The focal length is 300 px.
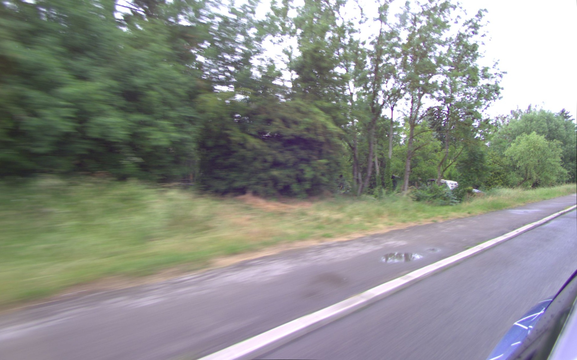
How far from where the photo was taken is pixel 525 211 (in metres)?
13.2

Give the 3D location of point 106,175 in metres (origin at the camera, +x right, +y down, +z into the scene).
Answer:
(-4.64, -0.03, 7.77)

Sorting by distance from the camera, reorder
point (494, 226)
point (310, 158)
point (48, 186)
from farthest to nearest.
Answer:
point (310, 158) → point (494, 226) → point (48, 186)

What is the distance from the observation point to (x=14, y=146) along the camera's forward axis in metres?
6.75

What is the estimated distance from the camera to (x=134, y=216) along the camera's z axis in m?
5.95

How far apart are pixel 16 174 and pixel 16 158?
0.37m

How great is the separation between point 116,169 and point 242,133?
3659mm

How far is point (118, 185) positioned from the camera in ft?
26.1

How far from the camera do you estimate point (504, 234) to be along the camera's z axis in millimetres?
7628

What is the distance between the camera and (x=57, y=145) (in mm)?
7322

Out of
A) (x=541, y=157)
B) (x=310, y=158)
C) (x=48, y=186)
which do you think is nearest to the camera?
(x=48, y=186)

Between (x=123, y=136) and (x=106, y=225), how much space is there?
2274mm

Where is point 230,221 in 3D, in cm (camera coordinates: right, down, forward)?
(-125, 100, 683)

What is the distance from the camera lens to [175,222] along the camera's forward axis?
597cm

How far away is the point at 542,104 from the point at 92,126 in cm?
7311

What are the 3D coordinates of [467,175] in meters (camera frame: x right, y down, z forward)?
(13.08, -0.07, 21.37)

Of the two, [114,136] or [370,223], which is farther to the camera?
[370,223]

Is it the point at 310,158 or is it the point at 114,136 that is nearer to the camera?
the point at 114,136

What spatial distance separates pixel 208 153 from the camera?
10.6 meters

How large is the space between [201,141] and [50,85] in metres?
4.48

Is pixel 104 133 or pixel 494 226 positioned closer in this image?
pixel 104 133

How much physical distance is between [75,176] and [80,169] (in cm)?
50

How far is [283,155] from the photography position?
10032 millimetres
